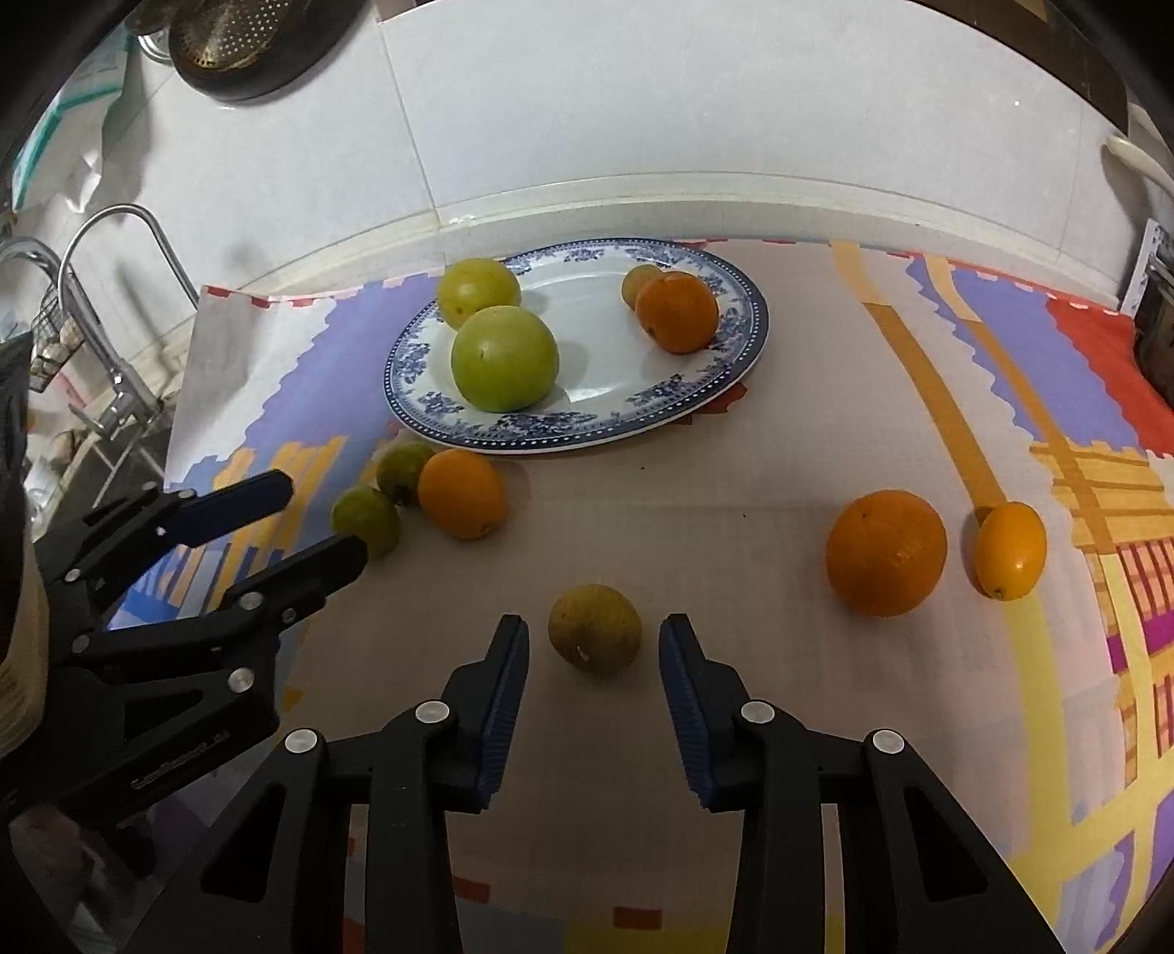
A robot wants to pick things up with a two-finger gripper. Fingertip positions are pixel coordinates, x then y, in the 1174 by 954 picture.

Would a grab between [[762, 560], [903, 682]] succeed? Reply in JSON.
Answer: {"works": false, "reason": "slips"}

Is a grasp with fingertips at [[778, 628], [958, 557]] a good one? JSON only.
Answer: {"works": true}

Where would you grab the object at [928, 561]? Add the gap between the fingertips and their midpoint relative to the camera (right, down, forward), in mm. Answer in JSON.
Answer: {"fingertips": [[804, 517], [936, 629]], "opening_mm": 62, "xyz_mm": [92, 22, 128]}

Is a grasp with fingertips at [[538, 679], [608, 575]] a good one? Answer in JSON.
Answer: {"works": true}

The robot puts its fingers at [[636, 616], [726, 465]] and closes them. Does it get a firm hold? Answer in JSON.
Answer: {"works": false, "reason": "finger_hits_object"}

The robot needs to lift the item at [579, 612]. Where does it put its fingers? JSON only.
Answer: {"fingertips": [[525, 668], [672, 609]]}

